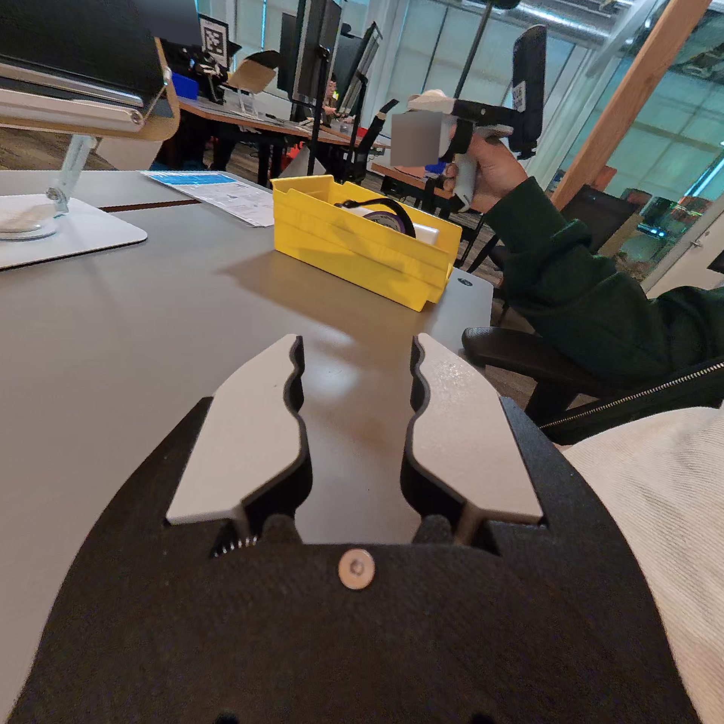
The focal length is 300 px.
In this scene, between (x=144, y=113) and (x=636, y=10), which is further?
(x=636, y=10)

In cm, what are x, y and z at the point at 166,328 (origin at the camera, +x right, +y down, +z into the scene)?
(-18.9, -3.2, 29.3)

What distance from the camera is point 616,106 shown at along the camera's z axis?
2052mm

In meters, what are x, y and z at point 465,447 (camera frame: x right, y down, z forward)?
(0.026, 0.021, 0.076)

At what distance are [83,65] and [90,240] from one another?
17.0 centimetres

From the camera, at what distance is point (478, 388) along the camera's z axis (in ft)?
0.313

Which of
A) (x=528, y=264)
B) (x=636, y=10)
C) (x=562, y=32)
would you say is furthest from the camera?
(x=562, y=32)

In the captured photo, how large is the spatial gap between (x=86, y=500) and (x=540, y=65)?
1.990 feet

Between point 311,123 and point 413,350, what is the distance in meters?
4.136

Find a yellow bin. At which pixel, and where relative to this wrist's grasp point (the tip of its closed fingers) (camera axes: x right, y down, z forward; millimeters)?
(364,254), offset (5, -151, 308)

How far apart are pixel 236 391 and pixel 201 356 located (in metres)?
0.214

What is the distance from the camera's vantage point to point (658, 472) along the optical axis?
25.9 cm

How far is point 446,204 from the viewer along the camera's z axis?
165.4 centimetres

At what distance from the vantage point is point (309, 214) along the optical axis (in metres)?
0.445

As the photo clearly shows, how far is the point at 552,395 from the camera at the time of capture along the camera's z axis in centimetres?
45.1

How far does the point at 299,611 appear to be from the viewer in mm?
45

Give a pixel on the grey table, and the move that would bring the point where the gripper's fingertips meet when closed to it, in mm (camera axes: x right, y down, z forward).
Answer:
[117,352], offset (-204, 2, 112)

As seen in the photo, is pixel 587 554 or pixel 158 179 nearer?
pixel 587 554

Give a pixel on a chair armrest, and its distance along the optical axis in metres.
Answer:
[509, 348], 0.428 metres

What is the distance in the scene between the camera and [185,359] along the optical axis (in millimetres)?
270

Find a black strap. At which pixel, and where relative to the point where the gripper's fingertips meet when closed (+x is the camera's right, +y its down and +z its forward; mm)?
(405, 216), offset (71, -223, 340)
